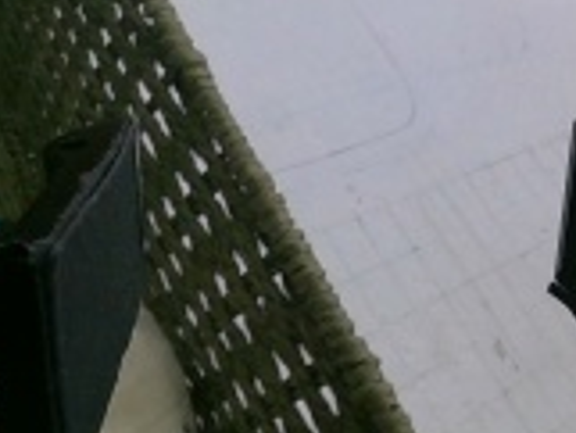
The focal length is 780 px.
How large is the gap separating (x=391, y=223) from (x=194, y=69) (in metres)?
0.18

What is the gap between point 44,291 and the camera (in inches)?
2.76

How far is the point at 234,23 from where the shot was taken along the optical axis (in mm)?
375

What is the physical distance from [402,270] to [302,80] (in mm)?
104

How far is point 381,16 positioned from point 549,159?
0.12 meters

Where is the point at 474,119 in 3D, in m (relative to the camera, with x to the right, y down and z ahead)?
(0.102, -0.054, 0.424)

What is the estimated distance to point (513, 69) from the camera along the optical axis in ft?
1.53

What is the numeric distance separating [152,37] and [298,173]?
0.15 meters

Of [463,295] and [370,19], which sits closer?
[463,295]

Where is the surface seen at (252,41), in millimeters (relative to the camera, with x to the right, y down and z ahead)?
(-18, -86, 376)

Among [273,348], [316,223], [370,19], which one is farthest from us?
[370,19]

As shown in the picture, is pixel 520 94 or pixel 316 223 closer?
pixel 316 223

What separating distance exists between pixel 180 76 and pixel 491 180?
0.815 ft

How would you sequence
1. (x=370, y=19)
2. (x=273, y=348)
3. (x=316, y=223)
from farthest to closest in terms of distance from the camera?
(x=370, y=19), (x=316, y=223), (x=273, y=348)

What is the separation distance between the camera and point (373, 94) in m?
0.40

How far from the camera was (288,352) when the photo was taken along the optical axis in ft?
0.63

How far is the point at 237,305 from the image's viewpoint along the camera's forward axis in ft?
0.67

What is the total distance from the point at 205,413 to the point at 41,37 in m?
0.13

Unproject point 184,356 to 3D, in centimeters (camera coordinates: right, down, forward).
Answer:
(-3.0, 4.0, 23.2)

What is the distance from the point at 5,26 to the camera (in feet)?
0.88

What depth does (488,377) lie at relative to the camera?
33.8 centimetres

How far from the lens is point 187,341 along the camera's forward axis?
228 millimetres
